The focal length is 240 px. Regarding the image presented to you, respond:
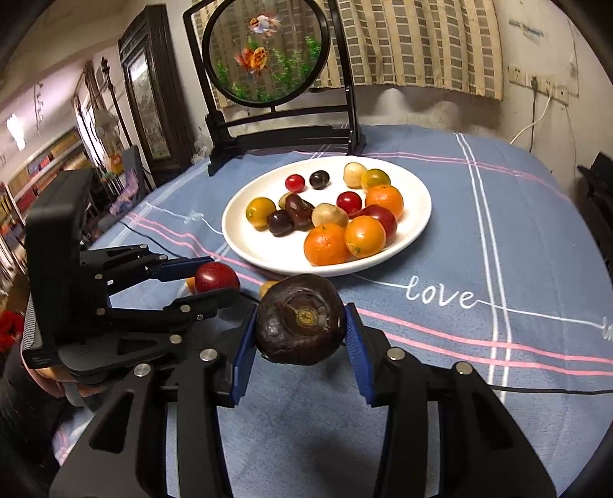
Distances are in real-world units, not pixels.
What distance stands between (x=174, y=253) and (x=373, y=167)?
0.32m

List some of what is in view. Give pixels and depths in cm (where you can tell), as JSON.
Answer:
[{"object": "framed goldfish screen", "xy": [267, 53], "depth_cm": 34.3}, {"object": "dark purple fruit", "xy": [301, 324], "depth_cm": 10.4}, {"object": "blue striped cloth", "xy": [536, 268]}, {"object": "white plate", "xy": [419, 226], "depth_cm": 20.1}]

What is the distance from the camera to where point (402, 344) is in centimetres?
15.7

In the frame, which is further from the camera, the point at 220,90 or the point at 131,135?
the point at 131,135

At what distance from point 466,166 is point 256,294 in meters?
0.37

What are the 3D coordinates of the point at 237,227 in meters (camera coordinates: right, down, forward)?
(-0.082, -0.028, 0.283)

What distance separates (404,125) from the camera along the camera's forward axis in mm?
499

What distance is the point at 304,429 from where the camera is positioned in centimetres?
12.6

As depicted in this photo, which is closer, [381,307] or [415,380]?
[415,380]

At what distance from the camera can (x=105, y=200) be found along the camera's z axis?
2.48 meters

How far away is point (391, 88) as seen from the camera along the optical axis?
2.578ft

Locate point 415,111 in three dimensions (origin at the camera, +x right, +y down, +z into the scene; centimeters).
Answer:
(48.5, -59.9, 80.7)

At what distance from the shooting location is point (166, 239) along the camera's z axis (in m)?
0.34

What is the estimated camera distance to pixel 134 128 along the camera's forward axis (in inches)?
55.43

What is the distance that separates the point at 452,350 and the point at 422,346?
0.03m

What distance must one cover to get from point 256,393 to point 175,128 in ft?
5.44

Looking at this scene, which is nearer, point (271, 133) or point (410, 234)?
point (410, 234)

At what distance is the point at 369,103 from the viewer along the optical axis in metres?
0.88
